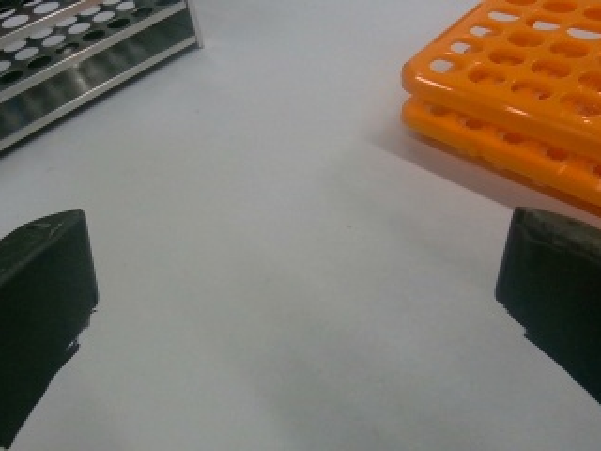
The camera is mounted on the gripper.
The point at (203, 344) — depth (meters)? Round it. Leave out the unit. 0.18
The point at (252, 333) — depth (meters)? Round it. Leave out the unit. 0.19
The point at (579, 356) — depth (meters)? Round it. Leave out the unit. 0.07
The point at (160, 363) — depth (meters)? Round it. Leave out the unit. 0.18
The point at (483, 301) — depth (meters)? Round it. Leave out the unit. 0.19
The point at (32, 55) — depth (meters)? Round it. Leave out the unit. 0.29
